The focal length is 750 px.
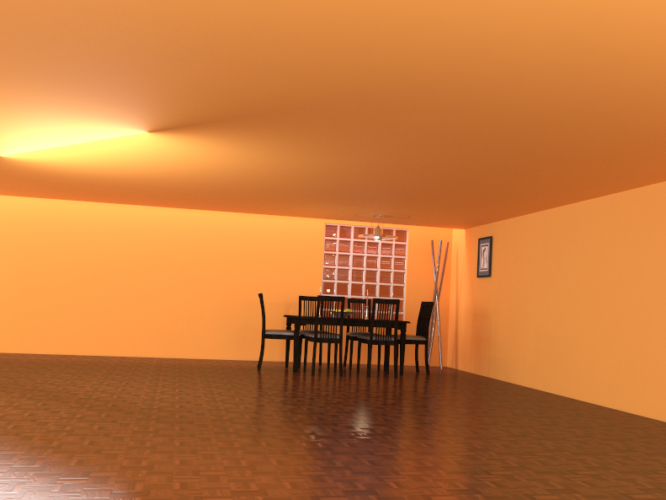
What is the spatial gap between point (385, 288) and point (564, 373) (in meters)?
3.17

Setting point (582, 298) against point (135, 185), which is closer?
point (582, 298)

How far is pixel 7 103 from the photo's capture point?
4116mm

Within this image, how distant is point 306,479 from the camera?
2982 mm

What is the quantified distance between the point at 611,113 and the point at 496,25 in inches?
51.8

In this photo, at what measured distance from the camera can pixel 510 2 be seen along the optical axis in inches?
96.6

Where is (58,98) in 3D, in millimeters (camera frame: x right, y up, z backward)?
(-1434, 791, -3951)

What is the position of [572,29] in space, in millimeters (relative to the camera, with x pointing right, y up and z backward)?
(849, 777, -2652)

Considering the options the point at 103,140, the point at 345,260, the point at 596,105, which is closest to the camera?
the point at 596,105

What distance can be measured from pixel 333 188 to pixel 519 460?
342 centimetres

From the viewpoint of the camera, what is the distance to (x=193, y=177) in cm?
628

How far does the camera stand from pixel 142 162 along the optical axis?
5.69m

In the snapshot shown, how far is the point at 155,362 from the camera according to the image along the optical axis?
811 cm

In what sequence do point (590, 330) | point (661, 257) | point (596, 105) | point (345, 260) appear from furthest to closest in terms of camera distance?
point (345, 260), point (590, 330), point (661, 257), point (596, 105)

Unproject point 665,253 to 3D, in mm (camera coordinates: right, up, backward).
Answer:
(2384, -25, -5318)

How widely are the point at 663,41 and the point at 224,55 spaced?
5.59 feet

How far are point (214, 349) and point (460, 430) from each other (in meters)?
4.96

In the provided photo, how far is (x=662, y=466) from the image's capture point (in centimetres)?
357

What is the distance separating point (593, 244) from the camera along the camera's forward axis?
6268 mm

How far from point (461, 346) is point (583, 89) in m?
5.98

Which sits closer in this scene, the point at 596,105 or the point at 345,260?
the point at 596,105

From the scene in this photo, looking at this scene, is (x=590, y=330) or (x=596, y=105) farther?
(x=590, y=330)

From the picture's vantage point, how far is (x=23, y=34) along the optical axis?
301 cm
